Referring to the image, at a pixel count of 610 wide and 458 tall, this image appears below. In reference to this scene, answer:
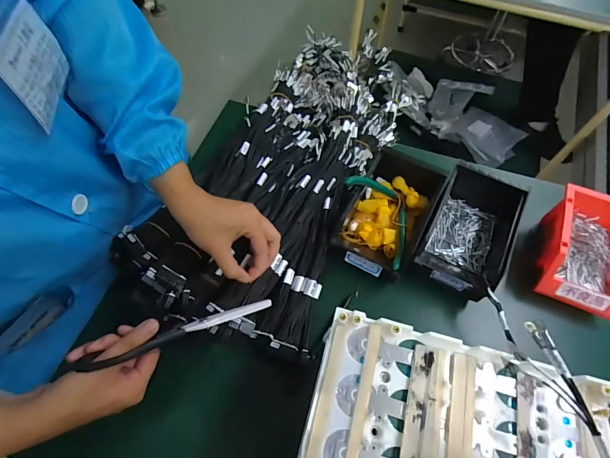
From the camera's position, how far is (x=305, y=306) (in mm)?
442

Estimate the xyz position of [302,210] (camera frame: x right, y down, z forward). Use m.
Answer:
(-0.004, -0.027, 0.499)

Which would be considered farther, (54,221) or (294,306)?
(294,306)

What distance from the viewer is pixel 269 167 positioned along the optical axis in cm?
52.6

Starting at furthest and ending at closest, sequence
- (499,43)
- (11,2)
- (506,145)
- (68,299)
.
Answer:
(499,43), (506,145), (68,299), (11,2)

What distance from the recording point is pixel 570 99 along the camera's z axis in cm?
160.9

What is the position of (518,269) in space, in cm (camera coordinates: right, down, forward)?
(31.1, 5.9, 51.4)

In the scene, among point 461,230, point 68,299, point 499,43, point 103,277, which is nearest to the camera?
point 68,299

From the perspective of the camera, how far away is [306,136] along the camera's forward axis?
0.58 m

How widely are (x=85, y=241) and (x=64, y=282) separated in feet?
0.20

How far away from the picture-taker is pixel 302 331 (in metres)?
0.43

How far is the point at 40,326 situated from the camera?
1.322 feet

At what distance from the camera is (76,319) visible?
0.44 meters

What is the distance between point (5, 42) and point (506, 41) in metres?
2.47

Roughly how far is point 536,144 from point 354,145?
1.34 metres

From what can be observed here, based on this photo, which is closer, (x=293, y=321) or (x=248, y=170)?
(x=293, y=321)

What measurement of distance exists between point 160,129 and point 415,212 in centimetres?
37.0

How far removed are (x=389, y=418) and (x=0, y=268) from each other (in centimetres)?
36.4

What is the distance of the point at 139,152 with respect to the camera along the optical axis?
1.156ft

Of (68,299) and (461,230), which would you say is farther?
(461,230)

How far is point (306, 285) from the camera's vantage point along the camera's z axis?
0.45m

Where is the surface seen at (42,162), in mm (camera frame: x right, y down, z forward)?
(-215, -54, 290)

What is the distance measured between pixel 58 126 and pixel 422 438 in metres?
0.39
